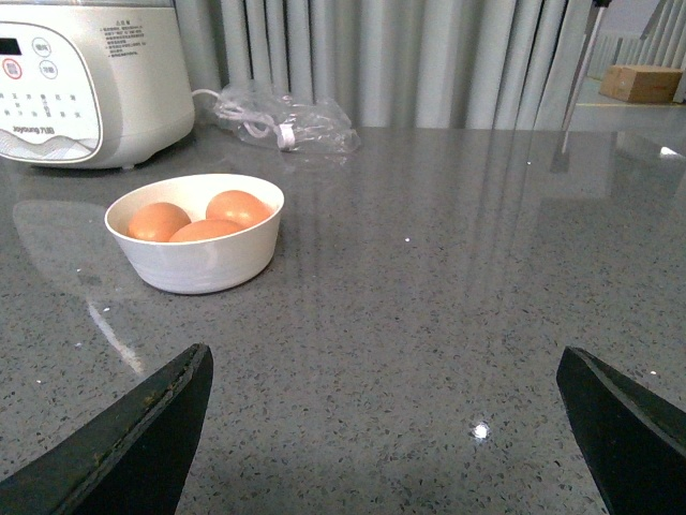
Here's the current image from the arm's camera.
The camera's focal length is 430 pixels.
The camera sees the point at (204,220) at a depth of 28.2 cm.
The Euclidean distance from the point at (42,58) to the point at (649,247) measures 57.3 cm.
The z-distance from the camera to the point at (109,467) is 6.4 cm.
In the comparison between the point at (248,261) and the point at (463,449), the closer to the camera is the point at (463,449).
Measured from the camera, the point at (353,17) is 64.3 cm away.
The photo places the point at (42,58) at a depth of 40.4 cm.
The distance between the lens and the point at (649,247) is 34.9 cm.
